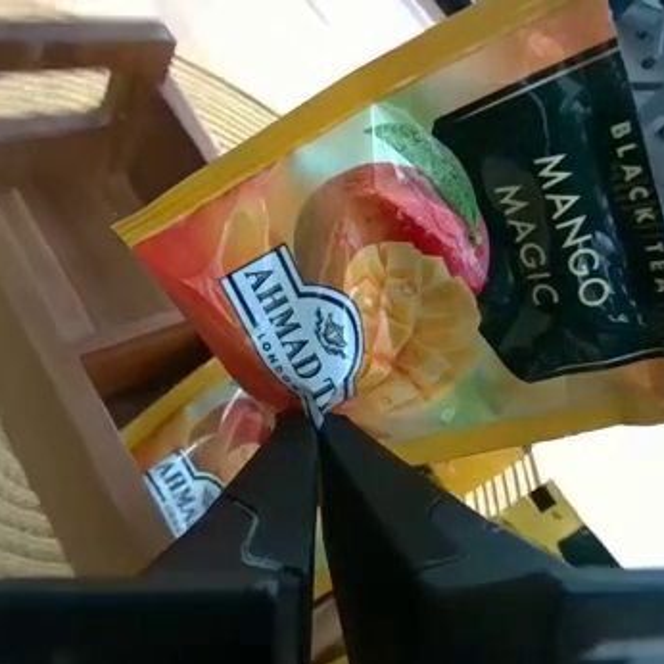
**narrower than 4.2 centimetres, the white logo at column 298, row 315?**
yes

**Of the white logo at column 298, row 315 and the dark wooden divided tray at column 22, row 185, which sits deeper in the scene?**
the dark wooden divided tray

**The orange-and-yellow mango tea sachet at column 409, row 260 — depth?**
~11.0 centimetres

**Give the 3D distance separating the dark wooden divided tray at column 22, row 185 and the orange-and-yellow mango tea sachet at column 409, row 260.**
~13.6 centimetres

